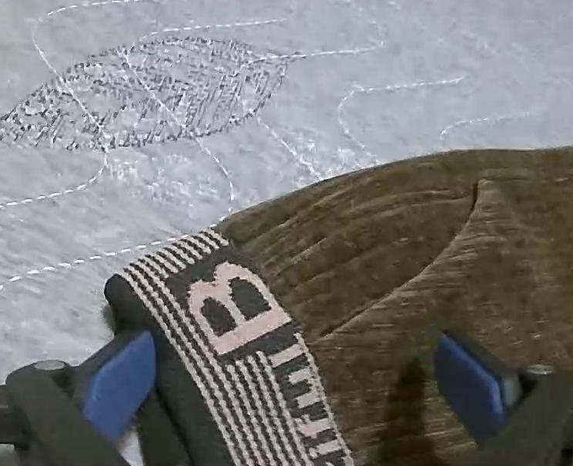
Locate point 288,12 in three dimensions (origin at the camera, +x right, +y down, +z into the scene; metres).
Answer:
(0.001, -0.129, 0.322)

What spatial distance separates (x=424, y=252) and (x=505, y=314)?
4.0cm

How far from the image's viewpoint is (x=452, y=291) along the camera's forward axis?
195 millimetres

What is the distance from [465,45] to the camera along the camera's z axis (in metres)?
0.355

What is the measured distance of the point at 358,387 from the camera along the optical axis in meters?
0.167

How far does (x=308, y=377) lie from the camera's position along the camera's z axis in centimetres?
16.2

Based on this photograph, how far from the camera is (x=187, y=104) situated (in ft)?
0.841

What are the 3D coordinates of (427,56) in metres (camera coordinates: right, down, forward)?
(0.086, -0.107, 0.332)

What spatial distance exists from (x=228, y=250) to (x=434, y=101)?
18.1 centimetres

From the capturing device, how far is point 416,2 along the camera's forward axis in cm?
37.1

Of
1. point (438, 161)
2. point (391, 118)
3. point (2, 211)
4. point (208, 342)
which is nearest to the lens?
point (208, 342)

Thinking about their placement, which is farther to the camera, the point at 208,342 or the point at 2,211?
the point at 2,211

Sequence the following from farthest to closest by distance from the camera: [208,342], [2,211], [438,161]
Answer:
[438,161] → [2,211] → [208,342]

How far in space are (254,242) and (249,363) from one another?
44 millimetres

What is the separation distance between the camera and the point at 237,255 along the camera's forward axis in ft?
0.590

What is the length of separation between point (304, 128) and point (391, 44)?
0.342 ft

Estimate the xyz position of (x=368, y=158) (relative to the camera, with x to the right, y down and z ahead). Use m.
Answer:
(0.038, -0.035, 0.266)

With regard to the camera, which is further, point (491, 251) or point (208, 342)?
point (491, 251)

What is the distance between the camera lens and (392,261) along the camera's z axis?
0.644ft

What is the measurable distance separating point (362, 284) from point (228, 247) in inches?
1.78

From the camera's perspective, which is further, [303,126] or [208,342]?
[303,126]

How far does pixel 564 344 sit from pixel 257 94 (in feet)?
0.589

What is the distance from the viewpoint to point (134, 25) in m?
0.280
